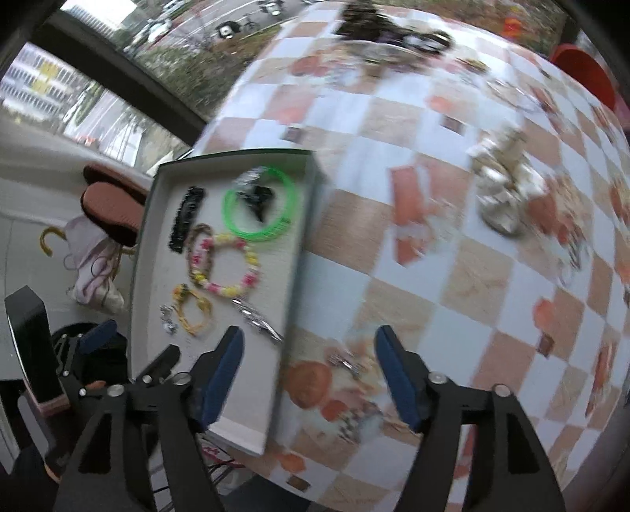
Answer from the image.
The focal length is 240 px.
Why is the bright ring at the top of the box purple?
The bright ring at the top of the box is green, not purple.
For this image, determine the depth of the spot at (500, 196).
15.6cm.
Assess if the surface at (415, 203) is at a larger distance from the camera than the surface at (159, 336).
No.
Estimate the true distance between the spot at (500, 196) and the surface at (404, 73).
19.8cm.
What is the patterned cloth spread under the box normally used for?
Covering and protecting a table
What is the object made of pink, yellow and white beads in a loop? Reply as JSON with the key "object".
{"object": "beaded bracelet"}
Tell me how far it is between the chequered tablecloth at (393, 275) and the surface at (352, 186).
9.2cm.
